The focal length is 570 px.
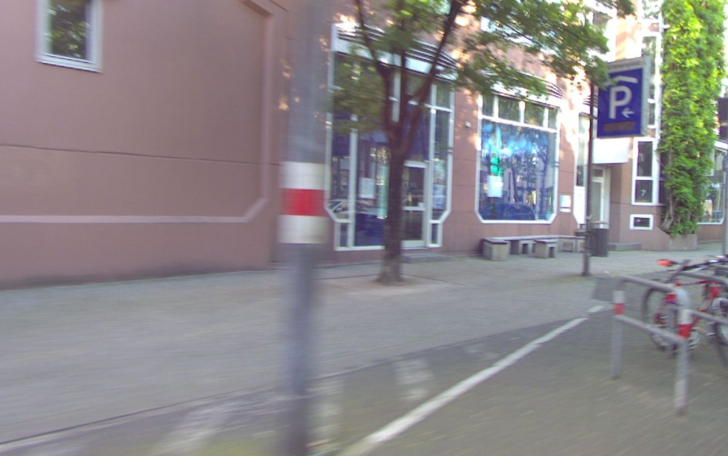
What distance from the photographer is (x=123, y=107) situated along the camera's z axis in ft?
32.8

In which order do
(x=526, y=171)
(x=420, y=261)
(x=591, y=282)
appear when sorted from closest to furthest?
(x=591, y=282)
(x=420, y=261)
(x=526, y=171)

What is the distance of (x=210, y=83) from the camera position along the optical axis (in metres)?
10.9

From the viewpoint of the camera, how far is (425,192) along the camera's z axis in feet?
47.3

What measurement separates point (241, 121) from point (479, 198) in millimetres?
7494

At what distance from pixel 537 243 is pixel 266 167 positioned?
8.06 meters

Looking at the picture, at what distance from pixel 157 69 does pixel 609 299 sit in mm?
8587

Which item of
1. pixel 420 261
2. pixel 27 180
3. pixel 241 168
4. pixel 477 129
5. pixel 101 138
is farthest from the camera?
pixel 477 129

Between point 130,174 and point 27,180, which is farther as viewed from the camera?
point 130,174

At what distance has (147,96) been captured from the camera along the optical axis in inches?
404

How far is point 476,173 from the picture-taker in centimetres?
1549

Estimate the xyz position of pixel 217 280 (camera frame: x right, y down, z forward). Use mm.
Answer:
(-2488, 870, 10008)

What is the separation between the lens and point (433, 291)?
923 cm

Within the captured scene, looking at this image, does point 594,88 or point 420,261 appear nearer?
point 594,88

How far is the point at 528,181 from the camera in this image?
1751cm

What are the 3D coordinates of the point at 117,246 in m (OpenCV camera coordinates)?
(-4.14, 0.29, 9.99)

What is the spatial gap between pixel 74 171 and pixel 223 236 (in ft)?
8.96

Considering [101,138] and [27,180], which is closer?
[27,180]

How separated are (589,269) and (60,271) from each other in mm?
10290

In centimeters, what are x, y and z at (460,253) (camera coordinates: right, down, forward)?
(261, 66, 1523)

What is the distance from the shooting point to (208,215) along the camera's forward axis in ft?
36.2

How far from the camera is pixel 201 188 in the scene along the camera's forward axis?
10940 mm

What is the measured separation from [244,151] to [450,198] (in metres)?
5.90
